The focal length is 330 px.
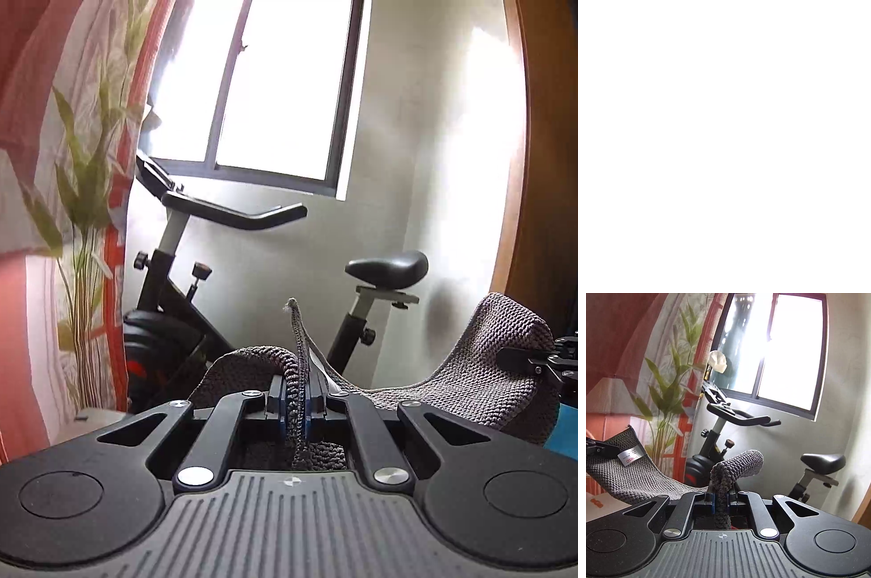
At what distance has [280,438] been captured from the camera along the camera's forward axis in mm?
94

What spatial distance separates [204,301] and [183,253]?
19.3cm

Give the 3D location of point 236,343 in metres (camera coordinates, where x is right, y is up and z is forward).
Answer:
(-0.201, -0.208, 1.246)

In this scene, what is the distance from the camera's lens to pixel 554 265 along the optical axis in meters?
0.652

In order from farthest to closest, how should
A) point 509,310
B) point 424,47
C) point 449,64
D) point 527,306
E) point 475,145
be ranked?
point 424,47
point 449,64
point 475,145
point 527,306
point 509,310

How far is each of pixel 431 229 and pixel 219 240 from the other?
74.2cm

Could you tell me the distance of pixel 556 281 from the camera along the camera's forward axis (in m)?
0.664

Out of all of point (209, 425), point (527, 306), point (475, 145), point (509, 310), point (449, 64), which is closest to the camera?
point (209, 425)

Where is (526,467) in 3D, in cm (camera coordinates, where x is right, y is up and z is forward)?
(5.2, -3.8, 5.0)

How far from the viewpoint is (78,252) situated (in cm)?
49.5

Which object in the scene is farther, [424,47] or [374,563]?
[424,47]

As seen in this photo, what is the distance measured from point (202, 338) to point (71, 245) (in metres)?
0.511

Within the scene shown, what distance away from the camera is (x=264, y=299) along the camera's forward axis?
48.18 inches

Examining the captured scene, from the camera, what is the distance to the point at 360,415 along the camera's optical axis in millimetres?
86

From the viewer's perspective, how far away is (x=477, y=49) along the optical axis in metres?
0.758

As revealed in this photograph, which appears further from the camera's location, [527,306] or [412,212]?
[412,212]

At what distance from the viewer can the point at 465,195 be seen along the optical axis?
864 millimetres

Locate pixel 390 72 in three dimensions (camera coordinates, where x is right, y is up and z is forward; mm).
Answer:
(407, 881, 1090)

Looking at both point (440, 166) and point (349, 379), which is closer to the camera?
point (440, 166)

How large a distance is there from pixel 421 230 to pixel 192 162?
0.911 meters

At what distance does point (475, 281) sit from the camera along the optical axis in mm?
785

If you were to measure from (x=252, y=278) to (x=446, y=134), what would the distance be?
87.4 cm

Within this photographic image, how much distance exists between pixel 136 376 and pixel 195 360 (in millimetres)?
206
